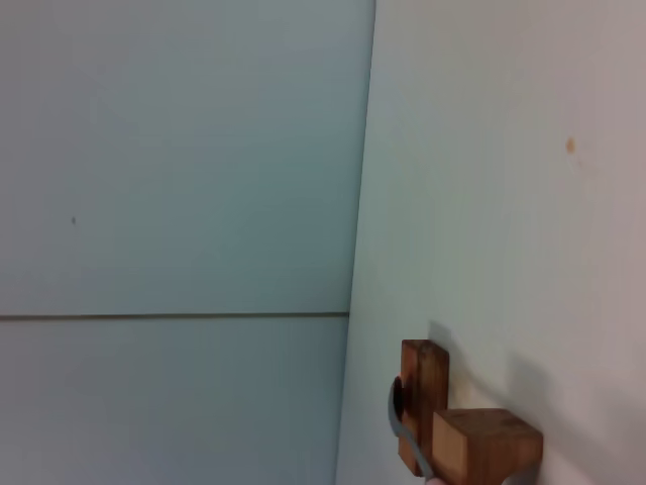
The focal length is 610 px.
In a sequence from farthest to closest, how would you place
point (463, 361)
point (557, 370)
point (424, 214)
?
1. point (424, 214)
2. point (463, 361)
3. point (557, 370)

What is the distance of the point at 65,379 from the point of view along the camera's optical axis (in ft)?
1.590

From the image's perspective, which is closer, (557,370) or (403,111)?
(557,370)

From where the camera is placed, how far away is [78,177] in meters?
0.454

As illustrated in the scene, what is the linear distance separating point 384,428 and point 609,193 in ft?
0.897

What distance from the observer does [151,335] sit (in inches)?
19.28

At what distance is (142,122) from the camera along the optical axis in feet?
1.490

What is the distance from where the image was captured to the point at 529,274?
0.229 metres

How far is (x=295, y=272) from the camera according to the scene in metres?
0.503

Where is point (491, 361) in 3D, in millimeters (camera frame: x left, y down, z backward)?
(-68, 50, -259)

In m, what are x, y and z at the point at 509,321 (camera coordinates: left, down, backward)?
(-0.071, 0.031, -0.244)

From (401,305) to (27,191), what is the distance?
0.284 meters

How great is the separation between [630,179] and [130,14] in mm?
374

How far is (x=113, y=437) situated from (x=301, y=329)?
175 millimetres

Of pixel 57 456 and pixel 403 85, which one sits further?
pixel 57 456

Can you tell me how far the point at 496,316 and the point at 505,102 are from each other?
0.088 meters

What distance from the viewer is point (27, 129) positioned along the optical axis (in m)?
0.441

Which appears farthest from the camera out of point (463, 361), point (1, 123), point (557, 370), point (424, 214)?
point (1, 123)

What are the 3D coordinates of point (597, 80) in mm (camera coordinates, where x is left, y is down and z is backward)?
(-83, -51, -192)

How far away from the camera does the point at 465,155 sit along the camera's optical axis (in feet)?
0.952

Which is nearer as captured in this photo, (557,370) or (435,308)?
(557,370)

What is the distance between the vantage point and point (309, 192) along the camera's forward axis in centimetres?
49.0

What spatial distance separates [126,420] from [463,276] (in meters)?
0.338
